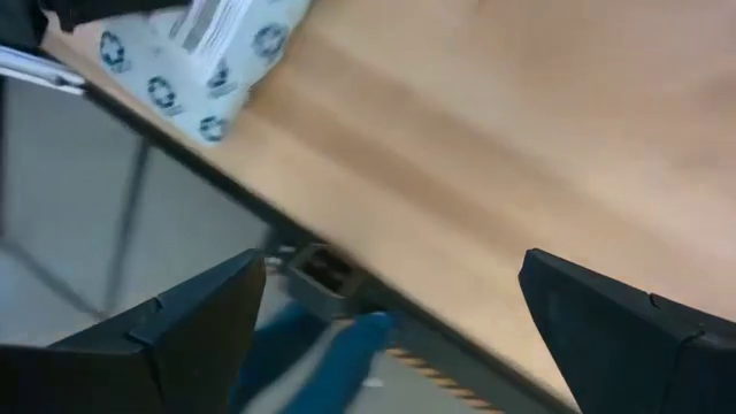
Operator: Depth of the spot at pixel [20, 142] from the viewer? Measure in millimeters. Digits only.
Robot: 449
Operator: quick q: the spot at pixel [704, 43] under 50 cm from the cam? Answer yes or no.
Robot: Yes
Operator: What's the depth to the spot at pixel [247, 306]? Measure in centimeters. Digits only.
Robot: 9
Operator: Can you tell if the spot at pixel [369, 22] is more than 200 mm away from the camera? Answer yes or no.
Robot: Yes
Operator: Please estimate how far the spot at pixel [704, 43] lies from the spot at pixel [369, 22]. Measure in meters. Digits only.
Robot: 0.20
